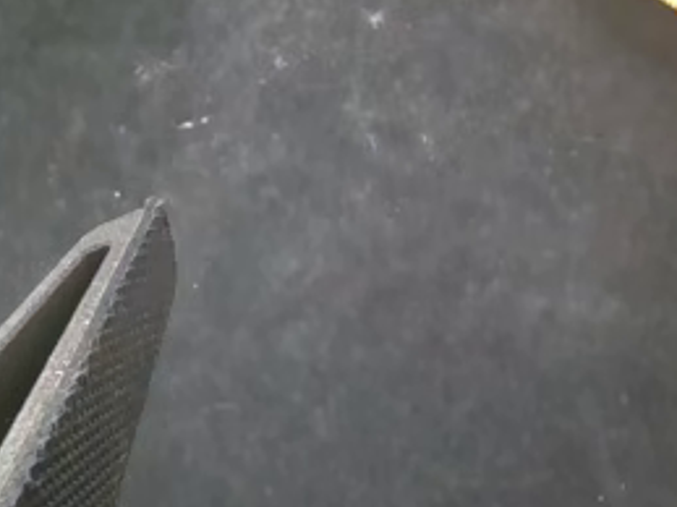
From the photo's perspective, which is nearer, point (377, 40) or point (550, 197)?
point (550, 197)

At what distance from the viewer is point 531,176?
0.265 m

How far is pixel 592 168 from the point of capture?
0.858 ft

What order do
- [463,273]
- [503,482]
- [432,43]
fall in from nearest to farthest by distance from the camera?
[503,482]
[463,273]
[432,43]

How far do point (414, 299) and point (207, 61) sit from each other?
121 millimetres

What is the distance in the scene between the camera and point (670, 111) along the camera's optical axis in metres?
0.264

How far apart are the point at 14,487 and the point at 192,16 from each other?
0.264 m

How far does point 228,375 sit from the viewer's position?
0.258m

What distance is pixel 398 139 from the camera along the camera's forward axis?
0.922ft

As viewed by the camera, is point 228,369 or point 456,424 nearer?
point 456,424

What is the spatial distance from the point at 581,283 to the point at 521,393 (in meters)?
0.038

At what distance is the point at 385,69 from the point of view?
11.58 inches

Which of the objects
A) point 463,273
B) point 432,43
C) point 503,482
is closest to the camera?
point 503,482

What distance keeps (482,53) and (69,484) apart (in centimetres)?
23.0

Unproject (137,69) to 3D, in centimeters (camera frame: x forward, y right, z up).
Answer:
(31.6, -7.1, 6.6)

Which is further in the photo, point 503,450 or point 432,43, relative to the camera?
point 432,43

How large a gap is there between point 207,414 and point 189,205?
72 millimetres

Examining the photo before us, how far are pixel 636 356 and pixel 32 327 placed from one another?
179 millimetres

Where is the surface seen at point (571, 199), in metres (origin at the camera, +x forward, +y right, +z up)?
(0.258, 0.072, 0.017)

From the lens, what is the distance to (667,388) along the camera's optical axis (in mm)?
227

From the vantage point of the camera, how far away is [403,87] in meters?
0.289

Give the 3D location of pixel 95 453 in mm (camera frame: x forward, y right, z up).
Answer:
(101, -28, -23)

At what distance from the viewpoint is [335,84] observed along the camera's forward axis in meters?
0.296
